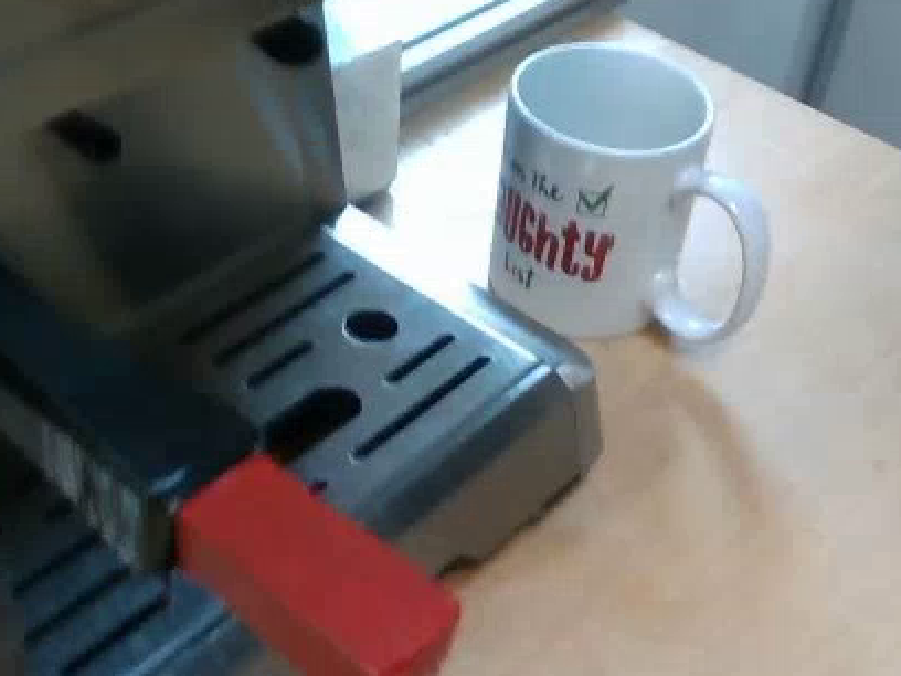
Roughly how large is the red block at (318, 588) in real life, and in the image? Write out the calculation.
True size ≈ 4.7 cm
Edge pixels: (198, 495), (430, 675)
Apparent size = sqrt((430 - 198)^2 + (675 - 495)^2) = 294 px
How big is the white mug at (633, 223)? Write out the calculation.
True size ≈ 11.4 cm
Edge pixels: (621, 333), (653, 57)
Apparent size = sqrt((653 - 621)^2 + (333 - 57)^2) = 278 px
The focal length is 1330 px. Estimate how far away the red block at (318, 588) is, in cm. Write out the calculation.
Depth = focal length * true size / apparent size = 1330 * 4.7 / 294 = 21.3 cm
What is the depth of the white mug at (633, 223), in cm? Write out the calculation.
Depth = focal length * true size / apparent size = 1330 * 11.4 / 278 = 54.5 cm
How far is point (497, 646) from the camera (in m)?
0.437
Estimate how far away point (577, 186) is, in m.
0.503
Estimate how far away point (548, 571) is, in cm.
46.2
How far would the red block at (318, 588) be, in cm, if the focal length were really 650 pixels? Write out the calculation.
Depth = focal length * true size / apparent size = 650 * 4.7 / 294 = 10.4 cm
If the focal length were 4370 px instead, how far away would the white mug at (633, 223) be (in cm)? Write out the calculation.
Depth = focal length * true size / apparent size = 4370 * 11.4 / 278 = 179.2 cm
